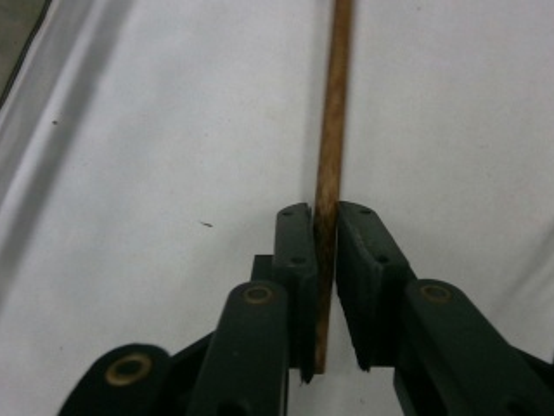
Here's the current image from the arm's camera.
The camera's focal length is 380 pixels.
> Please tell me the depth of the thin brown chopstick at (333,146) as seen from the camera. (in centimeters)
11.3
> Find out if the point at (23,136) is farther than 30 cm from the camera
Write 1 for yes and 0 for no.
0
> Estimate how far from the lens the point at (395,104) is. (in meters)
0.116
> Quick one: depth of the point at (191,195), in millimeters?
114
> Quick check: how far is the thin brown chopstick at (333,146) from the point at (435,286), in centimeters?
5.7
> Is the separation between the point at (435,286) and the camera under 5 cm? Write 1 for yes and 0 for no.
0
